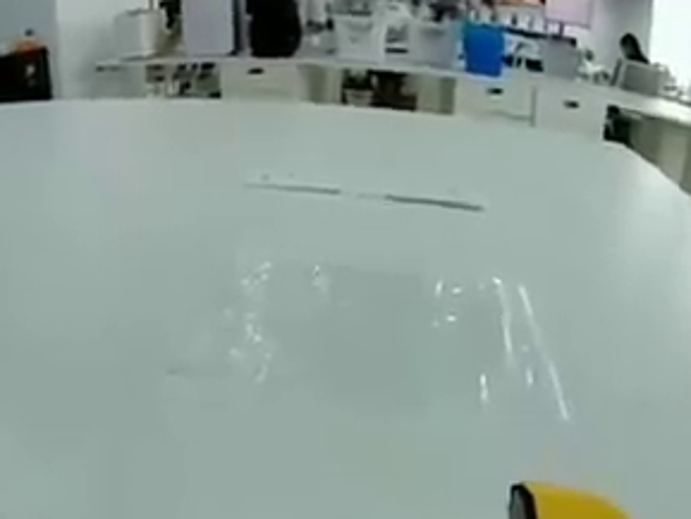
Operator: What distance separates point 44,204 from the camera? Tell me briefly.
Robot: In this image, the depth of point 44,204 is roughly 53.2 cm.
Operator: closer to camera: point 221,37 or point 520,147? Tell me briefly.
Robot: Of point 221,37 and point 520,147, nearest the camera position is point 520,147.
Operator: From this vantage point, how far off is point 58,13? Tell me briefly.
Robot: Along the camera's viewing axis, point 58,13 is 214.1 cm out.
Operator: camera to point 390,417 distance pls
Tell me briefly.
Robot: The range from the camera to point 390,417 is 28.3 cm.
